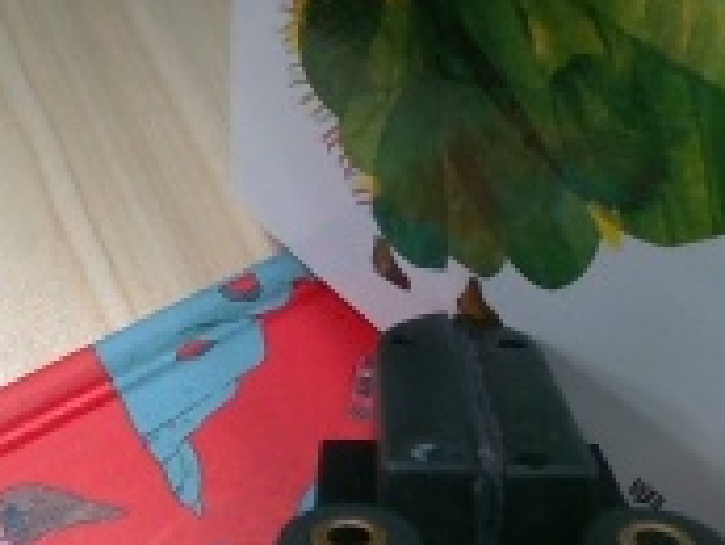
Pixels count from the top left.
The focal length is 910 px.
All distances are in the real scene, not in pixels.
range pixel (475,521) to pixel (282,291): 7.2 cm
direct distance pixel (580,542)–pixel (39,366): 9.4 cm
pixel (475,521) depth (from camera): 6.9 cm
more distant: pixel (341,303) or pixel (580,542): Pixel (341,303)
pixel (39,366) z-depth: 13.3 cm
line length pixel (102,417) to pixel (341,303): 3.8 cm
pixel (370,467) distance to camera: 8.1 cm
